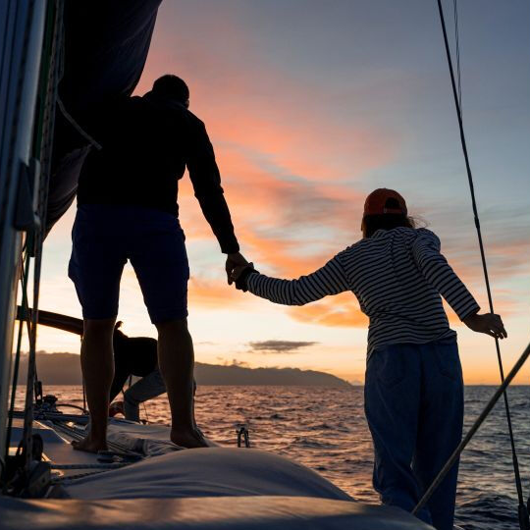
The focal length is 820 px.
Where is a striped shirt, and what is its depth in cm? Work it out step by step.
Location: (385, 286)
Edges: (250, 276), (471, 295)
Size in the image = √((471 - 250)² + (295 - 276)²) = 222 px
Real size ≈ 106.0 cm
Distance from the camera = focal length × real size / size in the image = 820 × 106.0 / 222 = 391.5 cm
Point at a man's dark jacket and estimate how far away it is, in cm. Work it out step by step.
Location: (155, 163)
Edges: (96, 127), (232, 217)
Size in the image = √((232 - 96)² + (217 - 127)²) = 163 px
Real size ≈ 72.5 cm
Distance from the camera = focal length × real size / size in the image = 820 × 72.5 / 163 = 364.7 cm
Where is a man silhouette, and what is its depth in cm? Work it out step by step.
Location: (143, 240)
Edges: (105, 449), (159, 78)
Size in the image = √((159 - 105)² + (449 - 78)²) = 375 px
Real size ≈ 168.9 cm
Distance from the camera = focal length × real size / size in the image = 820 × 168.9 / 375 = 369.3 cm
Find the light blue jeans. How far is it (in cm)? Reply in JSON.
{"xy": [415, 426], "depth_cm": 381.4}
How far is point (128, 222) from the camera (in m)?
3.605
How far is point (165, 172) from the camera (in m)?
3.711
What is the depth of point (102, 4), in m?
3.216
